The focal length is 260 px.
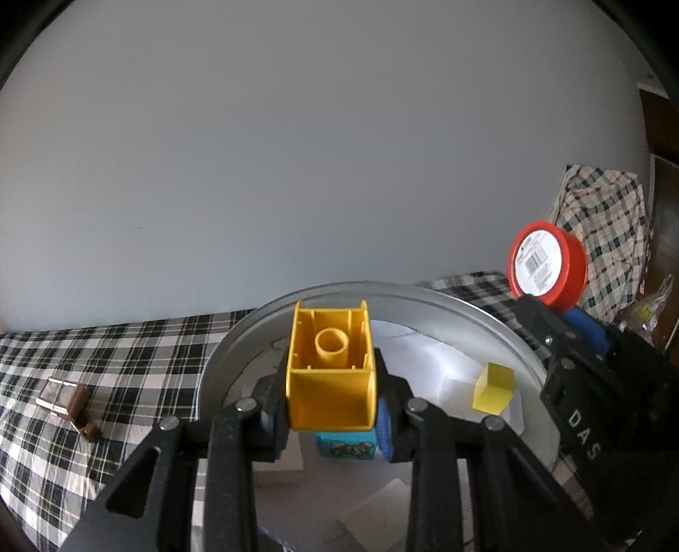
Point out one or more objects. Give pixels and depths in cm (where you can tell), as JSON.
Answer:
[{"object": "black-and-white plaid cloth", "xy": [106, 365]}, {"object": "round metal basin", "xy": [485, 318], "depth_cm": 22.1}, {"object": "yellow hollow toy block", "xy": [331, 365]}, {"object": "teal picture block", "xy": [346, 445], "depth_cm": 14.9}]

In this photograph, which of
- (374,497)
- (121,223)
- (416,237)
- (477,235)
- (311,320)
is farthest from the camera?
(477,235)

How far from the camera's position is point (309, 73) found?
0.23 m

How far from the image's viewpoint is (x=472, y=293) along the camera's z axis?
1.297 ft

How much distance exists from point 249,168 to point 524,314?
29.6 centimetres

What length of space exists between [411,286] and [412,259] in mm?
136

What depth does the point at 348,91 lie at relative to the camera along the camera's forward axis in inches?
9.71

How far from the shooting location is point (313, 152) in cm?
27.7

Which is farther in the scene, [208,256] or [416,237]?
[416,237]

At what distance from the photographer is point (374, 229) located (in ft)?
1.14

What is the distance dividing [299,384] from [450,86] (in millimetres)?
419

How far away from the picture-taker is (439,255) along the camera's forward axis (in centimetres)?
40.2

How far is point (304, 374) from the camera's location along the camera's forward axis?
8.7cm

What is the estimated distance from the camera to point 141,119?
0.633 ft

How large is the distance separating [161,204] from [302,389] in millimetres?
291

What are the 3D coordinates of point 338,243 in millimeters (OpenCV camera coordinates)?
(9, -63, 344)

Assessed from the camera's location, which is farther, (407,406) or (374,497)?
(374,497)

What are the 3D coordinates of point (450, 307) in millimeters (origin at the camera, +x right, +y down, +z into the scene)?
(123, 18, 248)
